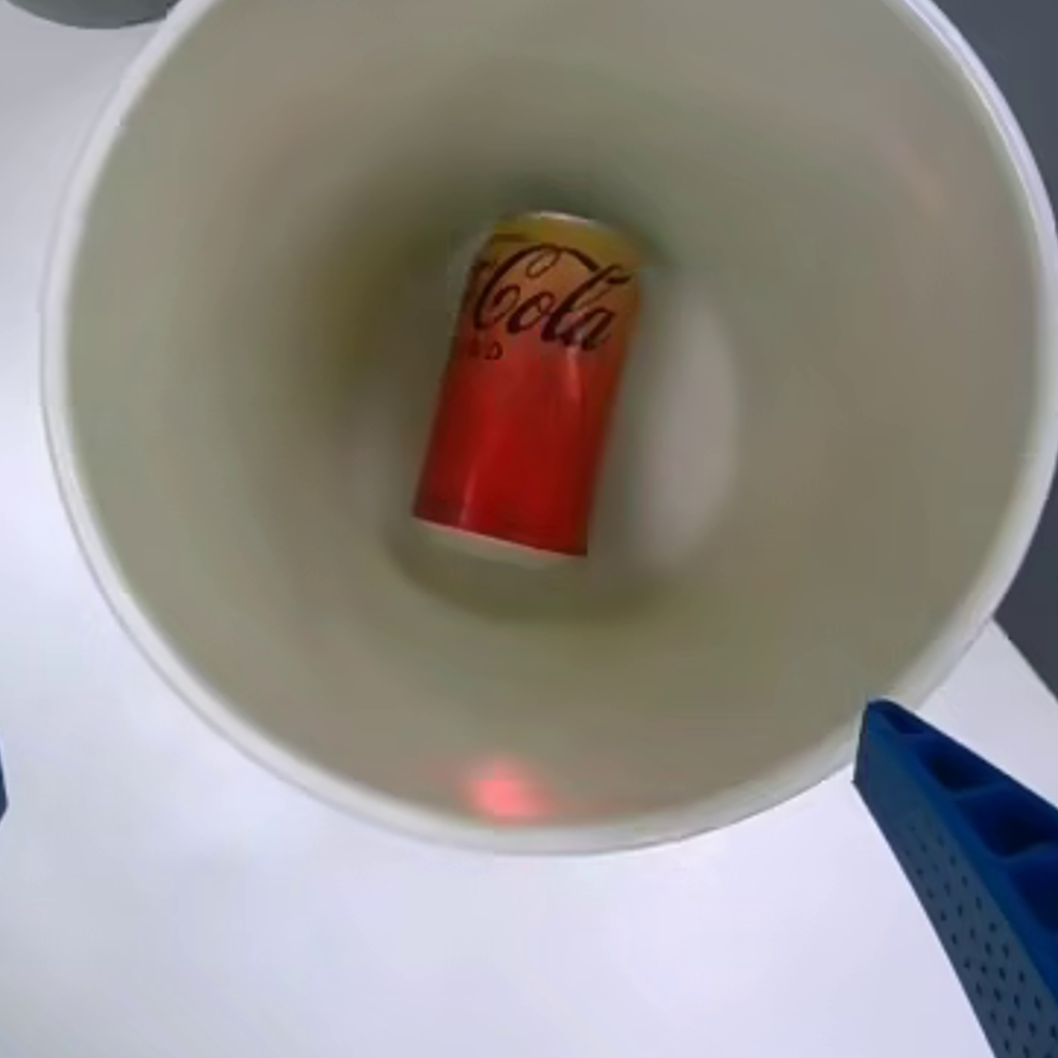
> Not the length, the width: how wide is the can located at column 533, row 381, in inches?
2.4 inches
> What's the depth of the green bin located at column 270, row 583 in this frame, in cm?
31.3 centimetres
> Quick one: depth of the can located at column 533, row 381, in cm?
39.5 centimetres
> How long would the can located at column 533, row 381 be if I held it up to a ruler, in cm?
11.8 centimetres
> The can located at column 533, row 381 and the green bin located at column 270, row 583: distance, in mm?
127 millimetres
